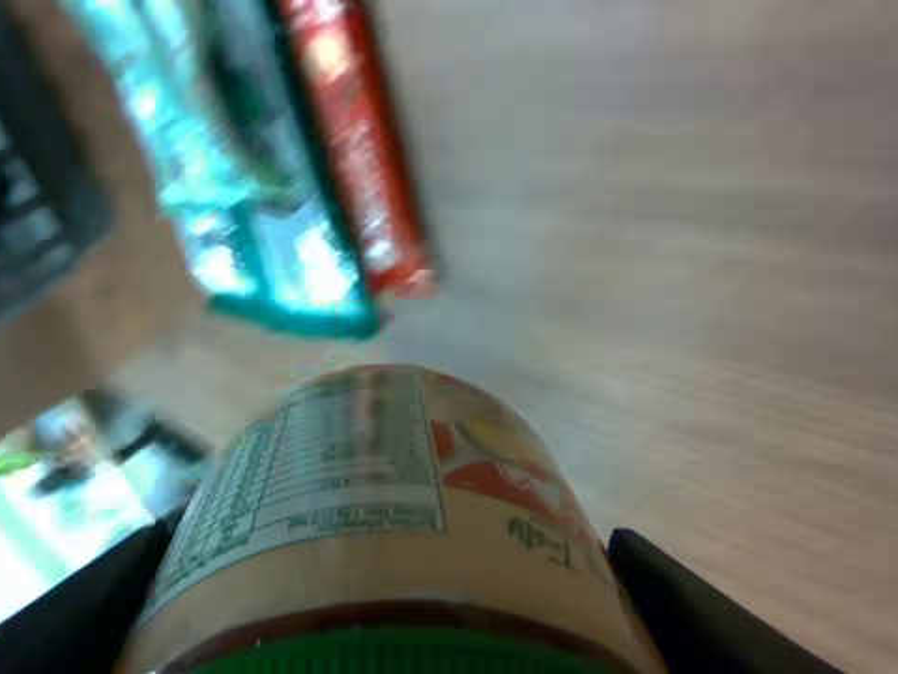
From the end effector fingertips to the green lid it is 4.0 cm.
